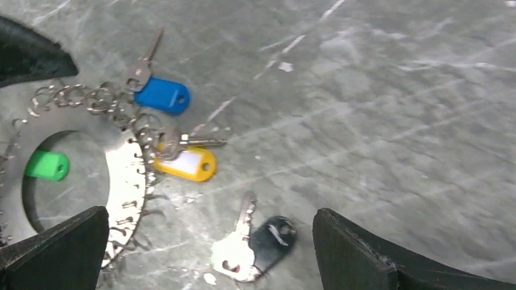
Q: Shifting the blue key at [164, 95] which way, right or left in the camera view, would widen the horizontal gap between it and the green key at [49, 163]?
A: right
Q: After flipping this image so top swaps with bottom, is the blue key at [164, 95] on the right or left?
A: left
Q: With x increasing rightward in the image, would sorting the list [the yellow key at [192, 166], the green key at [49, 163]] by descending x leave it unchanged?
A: yes
